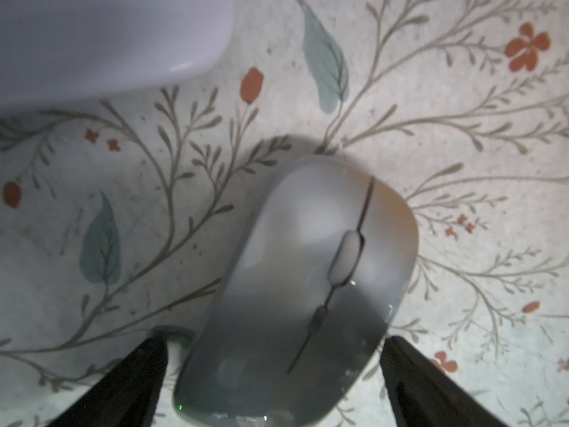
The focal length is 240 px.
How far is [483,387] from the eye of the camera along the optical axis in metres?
0.125

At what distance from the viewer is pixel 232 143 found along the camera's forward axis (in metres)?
0.077

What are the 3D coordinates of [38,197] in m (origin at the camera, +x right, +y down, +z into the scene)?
(-0.080, -0.005, 0.073)

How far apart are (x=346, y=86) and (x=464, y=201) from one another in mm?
61

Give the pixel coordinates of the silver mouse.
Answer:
[313, 281]

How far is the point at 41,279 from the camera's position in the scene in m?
0.080

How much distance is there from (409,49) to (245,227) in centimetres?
7.5

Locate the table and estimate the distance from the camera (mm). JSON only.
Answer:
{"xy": [483, 148], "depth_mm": 90}

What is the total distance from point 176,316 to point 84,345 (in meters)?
0.038

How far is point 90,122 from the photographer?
0.069 meters

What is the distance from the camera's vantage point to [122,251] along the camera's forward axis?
81 millimetres

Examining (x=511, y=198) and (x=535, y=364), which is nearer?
(x=511, y=198)

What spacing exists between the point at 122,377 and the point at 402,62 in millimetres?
126

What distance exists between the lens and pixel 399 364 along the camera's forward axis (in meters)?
0.085

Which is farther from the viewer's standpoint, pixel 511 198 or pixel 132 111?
pixel 511 198

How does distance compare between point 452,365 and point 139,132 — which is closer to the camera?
point 139,132

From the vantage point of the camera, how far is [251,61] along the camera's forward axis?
0.071 metres

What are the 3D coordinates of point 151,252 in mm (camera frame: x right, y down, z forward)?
(-48, 13, 83)

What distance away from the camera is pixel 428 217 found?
94 millimetres
